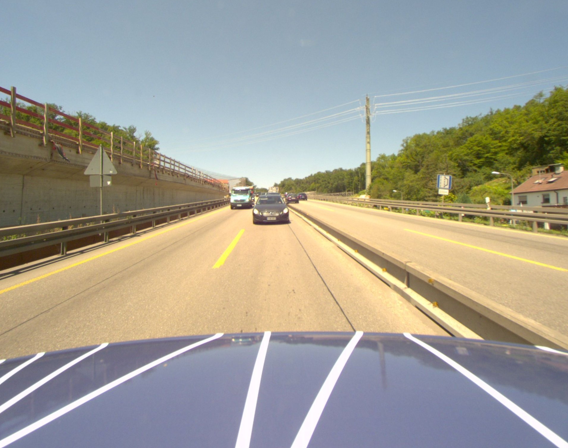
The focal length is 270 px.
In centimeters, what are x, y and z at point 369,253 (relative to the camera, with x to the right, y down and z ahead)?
(160, 54, 537)

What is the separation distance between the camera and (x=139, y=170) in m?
18.4

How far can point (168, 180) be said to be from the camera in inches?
957

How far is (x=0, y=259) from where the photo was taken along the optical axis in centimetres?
521

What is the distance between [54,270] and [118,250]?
2.21 metres

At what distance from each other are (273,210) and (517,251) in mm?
8893

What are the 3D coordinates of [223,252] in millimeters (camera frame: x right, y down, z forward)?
(-1742, 797, 7711)

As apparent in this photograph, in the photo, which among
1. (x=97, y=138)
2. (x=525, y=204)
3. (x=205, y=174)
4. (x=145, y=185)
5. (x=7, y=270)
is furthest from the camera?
(x=525, y=204)

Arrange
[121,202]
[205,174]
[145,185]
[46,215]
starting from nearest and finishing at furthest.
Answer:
1. [46,215]
2. [121,202]
3. [145,185]
4. [205,174]

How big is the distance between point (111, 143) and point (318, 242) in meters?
13.3

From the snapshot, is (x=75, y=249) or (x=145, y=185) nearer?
(x=75, y=249)

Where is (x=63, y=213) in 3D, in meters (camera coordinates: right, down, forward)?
(-10.98, -0.53, 12.85)

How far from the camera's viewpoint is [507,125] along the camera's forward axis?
81.2 metres

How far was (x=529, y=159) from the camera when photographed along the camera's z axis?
71288mm

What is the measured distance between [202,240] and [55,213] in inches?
327

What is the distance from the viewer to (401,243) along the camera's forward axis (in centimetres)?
894

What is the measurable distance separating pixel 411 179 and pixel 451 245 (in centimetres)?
7928

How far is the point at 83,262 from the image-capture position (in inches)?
274

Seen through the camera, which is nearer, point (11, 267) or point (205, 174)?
point (11, 267)

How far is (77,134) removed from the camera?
38.6 feet

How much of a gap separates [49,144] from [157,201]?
14601 mm

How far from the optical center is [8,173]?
9.45m

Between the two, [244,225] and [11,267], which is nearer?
[11,267]
